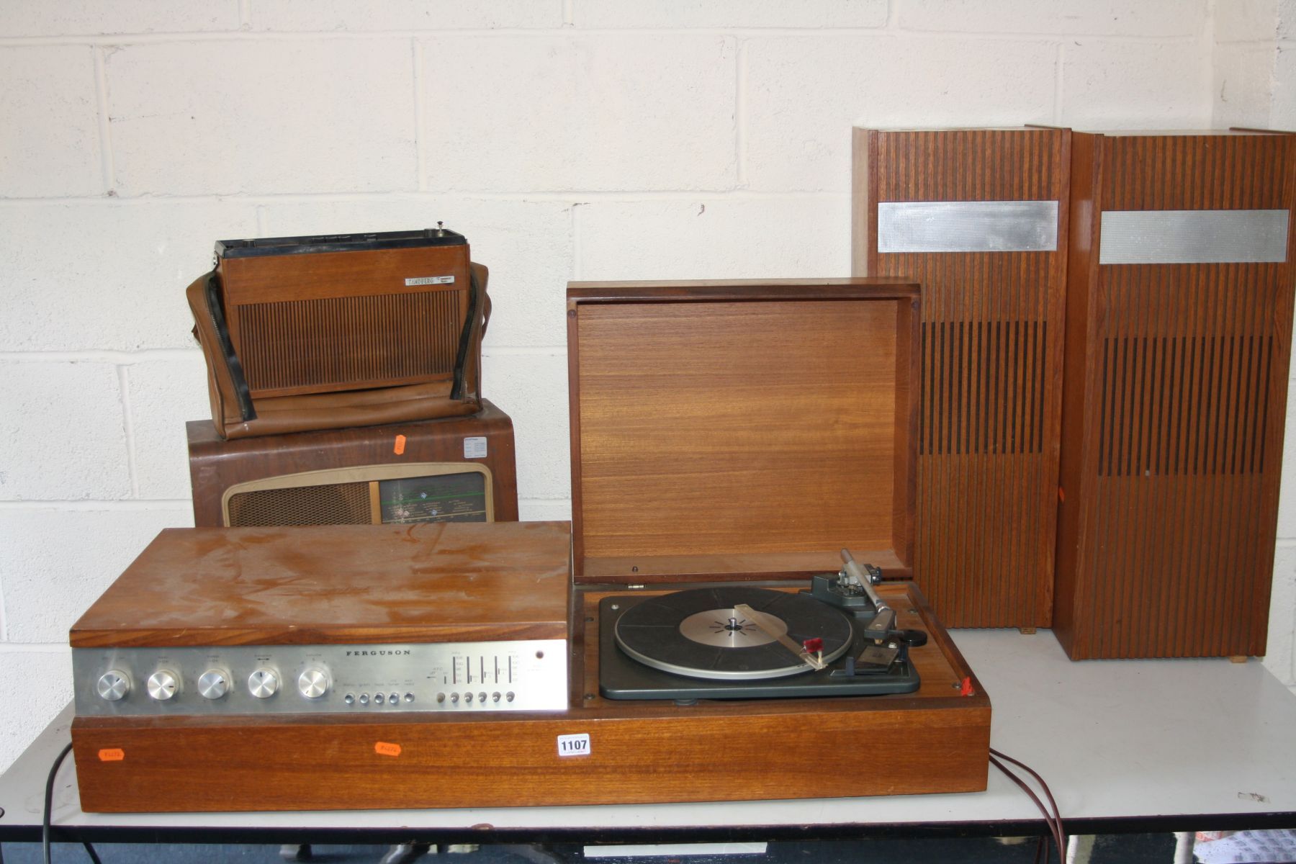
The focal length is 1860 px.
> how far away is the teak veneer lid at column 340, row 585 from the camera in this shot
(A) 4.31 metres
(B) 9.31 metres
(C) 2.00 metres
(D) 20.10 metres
C
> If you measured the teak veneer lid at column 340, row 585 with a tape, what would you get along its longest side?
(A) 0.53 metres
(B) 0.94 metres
A
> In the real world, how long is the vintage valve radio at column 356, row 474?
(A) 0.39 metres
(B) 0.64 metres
A
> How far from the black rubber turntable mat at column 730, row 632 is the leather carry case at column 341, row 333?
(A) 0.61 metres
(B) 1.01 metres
A
